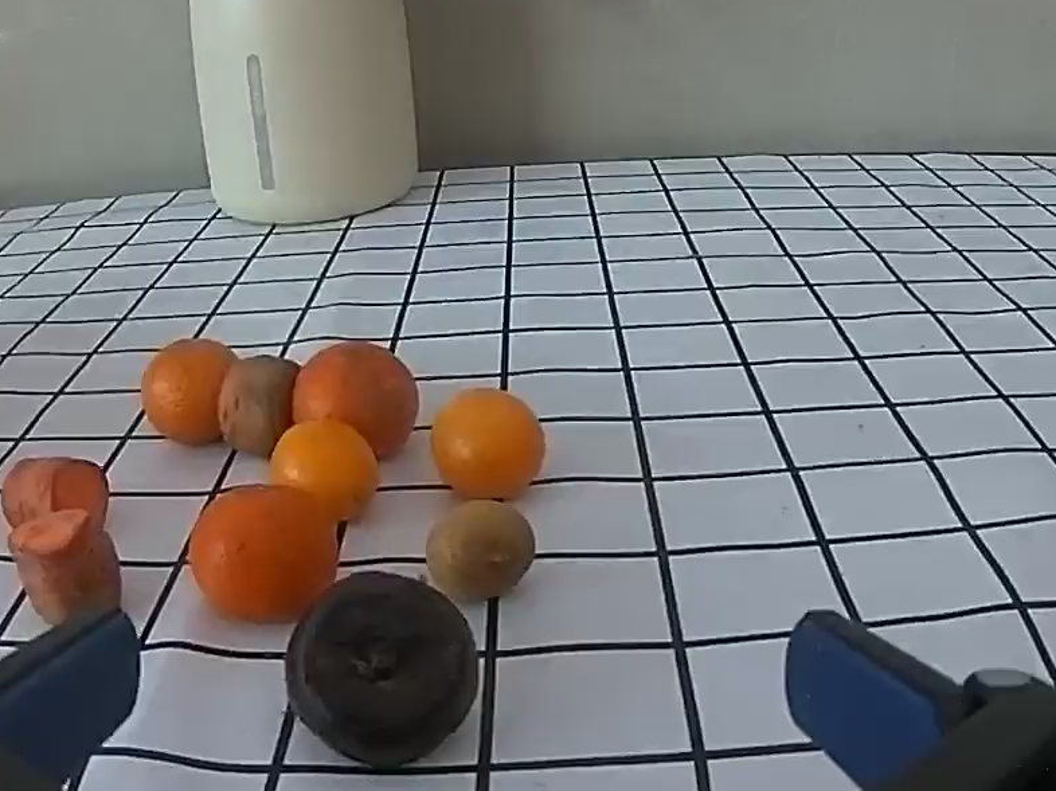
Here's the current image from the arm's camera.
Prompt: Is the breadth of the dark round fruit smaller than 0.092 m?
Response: Yes.

